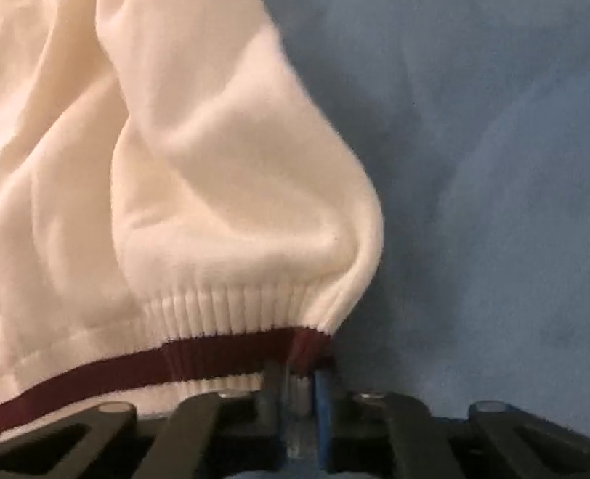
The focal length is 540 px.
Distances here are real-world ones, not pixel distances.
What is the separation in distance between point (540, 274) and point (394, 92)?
83 mm

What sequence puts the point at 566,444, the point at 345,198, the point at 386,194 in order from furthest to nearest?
the point at 386,194, the point at 345,198, the point at 566,444

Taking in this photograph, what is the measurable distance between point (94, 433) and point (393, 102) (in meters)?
0.153

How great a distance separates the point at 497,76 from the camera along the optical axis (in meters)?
0.168

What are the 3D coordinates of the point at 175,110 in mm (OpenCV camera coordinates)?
(-41, -44, 177)

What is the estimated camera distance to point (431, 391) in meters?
0.163

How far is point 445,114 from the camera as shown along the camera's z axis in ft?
0.582

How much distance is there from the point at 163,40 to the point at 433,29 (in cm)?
9.9

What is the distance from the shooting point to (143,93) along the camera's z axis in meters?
0.182

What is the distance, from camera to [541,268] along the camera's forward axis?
0.154 meters

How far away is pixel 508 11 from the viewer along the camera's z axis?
0.552ft

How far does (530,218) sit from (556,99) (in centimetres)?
4.0

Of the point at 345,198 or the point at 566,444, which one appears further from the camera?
the point at 345,198

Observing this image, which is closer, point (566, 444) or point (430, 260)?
point (566, 444)

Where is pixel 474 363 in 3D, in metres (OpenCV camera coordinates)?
(0.056, 0.039, 0.159)

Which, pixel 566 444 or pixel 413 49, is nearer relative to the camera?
pixel 566 444

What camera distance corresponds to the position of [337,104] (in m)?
0.200

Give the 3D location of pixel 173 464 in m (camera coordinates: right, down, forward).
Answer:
(-0.017, 0.031, 0.069)

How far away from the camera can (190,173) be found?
0.167 metres

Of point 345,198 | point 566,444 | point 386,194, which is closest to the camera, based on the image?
point 566,444

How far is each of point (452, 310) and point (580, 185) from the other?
0.058m

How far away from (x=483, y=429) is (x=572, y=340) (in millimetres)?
86

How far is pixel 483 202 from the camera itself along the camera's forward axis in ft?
0.548
